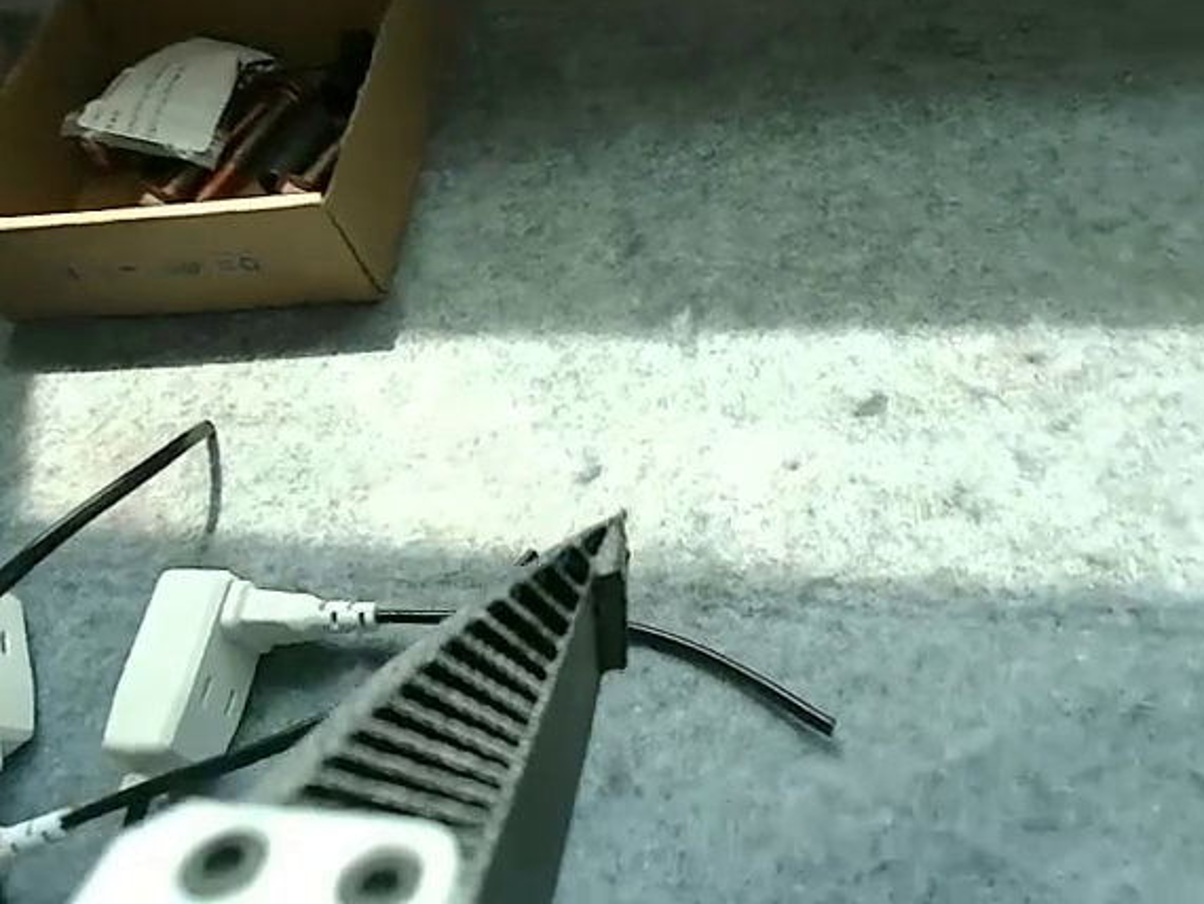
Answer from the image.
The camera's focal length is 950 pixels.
I'm curious how wide the white outlet block is. In inches, please. -> around 1.2 inches
